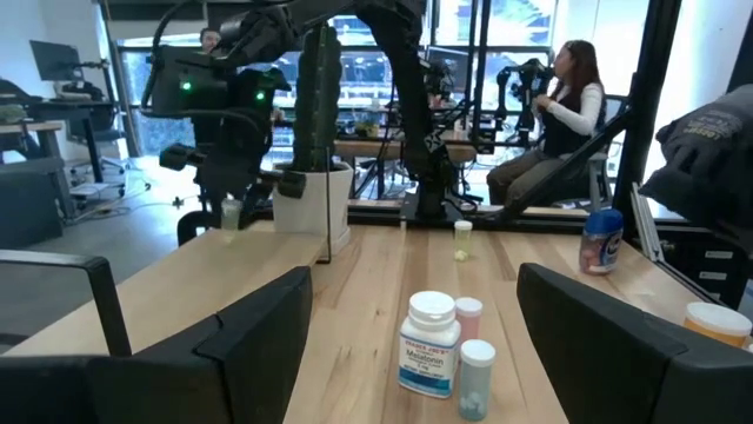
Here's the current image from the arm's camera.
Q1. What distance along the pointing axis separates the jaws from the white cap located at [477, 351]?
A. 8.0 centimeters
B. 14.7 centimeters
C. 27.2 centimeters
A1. B

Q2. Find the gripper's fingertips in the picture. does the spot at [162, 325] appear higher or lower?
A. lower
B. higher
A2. A

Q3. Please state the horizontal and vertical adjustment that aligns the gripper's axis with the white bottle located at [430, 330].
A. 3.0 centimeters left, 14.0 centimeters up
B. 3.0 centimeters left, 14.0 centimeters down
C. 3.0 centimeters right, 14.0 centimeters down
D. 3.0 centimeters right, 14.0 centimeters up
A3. C

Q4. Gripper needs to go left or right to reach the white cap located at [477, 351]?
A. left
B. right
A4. B

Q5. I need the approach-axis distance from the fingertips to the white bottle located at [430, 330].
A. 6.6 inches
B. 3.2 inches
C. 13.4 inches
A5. A

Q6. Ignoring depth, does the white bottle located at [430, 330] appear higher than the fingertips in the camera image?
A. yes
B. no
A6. B

